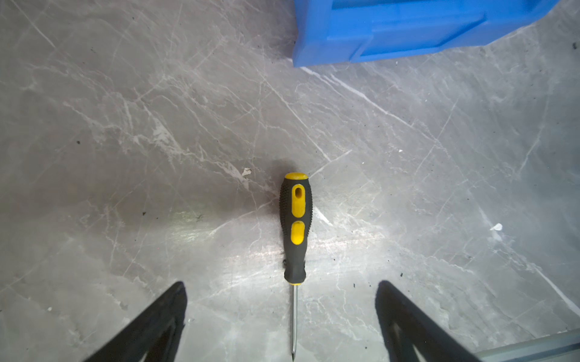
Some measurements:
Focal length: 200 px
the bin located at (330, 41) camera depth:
112mm
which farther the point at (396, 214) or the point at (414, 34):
the point at (396, 214)
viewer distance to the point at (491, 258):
202mm
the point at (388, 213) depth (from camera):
185mm
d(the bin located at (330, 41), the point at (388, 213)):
143mm
